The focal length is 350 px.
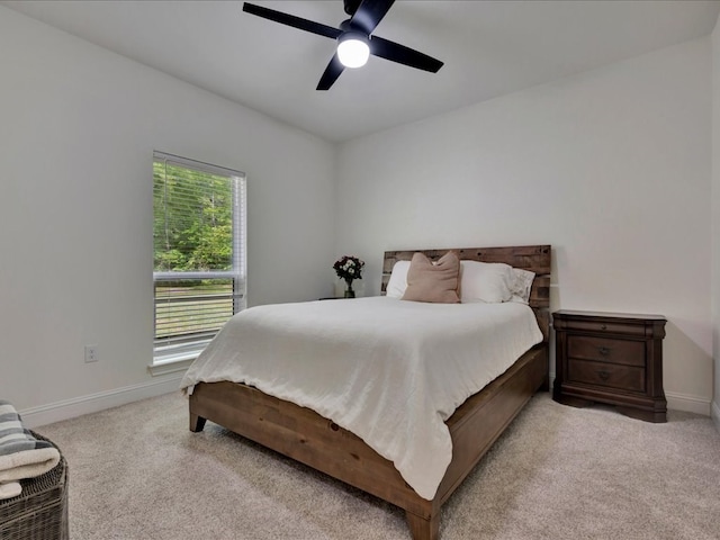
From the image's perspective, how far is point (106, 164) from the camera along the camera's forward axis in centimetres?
257

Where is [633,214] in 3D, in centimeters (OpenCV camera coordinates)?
(204, -42, 264)

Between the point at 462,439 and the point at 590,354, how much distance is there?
1.63 meters

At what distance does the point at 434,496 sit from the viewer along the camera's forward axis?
1.21 meters

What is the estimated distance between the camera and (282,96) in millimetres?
3252

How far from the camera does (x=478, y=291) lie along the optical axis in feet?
9.39

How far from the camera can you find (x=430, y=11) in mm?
2174

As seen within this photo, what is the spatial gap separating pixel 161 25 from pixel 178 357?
2.45 metres

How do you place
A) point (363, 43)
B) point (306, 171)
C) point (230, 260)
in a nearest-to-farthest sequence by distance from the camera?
point (363, 43)
point (230, 260)
point (306, 171)

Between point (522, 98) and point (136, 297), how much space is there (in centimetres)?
363

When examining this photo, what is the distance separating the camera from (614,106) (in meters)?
2.73

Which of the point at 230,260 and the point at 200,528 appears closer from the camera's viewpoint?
the point at 200,528

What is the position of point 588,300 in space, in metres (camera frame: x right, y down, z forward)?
(1.82, 0.25, 2.81)

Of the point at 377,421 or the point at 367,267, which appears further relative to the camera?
the point at 367,267

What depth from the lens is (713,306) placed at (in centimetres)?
234

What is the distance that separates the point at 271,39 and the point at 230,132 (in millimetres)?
1116

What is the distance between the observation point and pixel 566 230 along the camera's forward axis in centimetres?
292

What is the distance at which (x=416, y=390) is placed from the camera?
127 cm

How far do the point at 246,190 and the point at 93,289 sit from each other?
155 cm

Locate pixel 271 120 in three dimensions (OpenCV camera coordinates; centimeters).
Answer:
(-93, -156, 371)

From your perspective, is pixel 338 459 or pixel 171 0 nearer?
pixel 338 459

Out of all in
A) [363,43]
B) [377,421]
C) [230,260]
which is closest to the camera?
[377,421]

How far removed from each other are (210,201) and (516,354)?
279 cm
